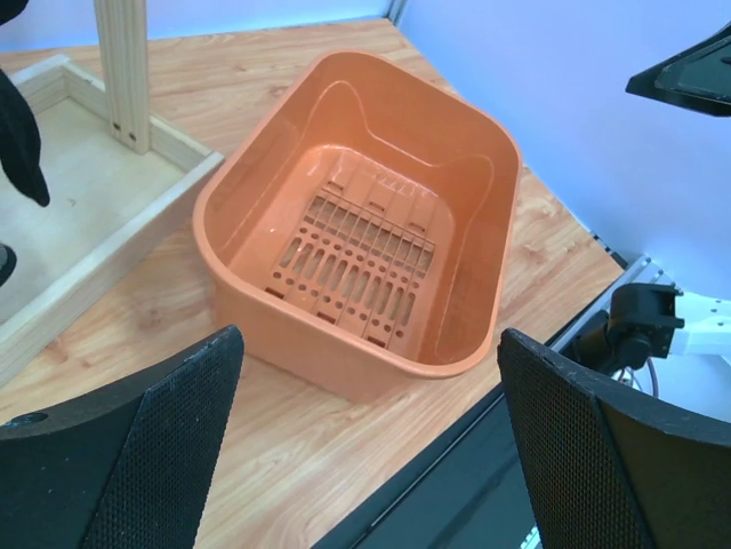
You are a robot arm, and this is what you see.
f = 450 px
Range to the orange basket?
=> 0.589 m
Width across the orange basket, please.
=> 0.273 m
